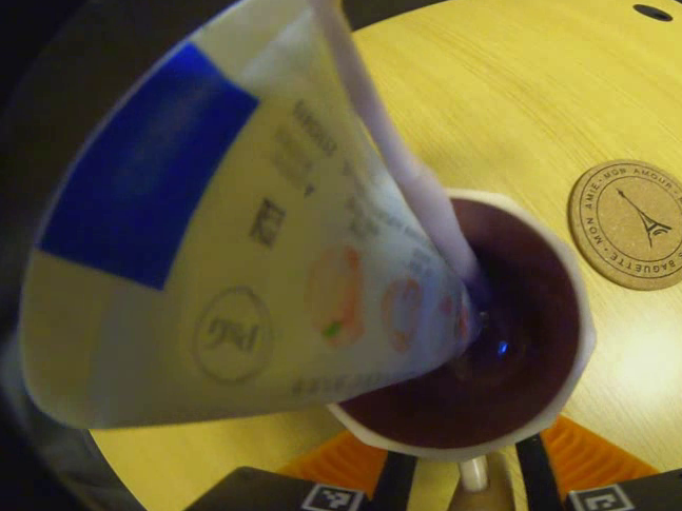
From the camera, how far is point (589, 267)? Answer in inches. Leave out the unit. 5.9
Distance, point (405, 133) to point (451, 142)? Answer in inches. Leave out the unit. 1.4
Tell me the distance from the viewpoint to point (451, 142). Answer in inches. Leave out the unit. 8.1
what is distance of point (649, 33) to the camera
Answer in inches. Leave out the unit. 6.3
Give me the range from the camera to point (679, 203). Answer in inches. Leave out the unit. 5.0
Can you tell how far point (663, 62) is from the camera? Answer in inches. Leave out the unit. 5.9
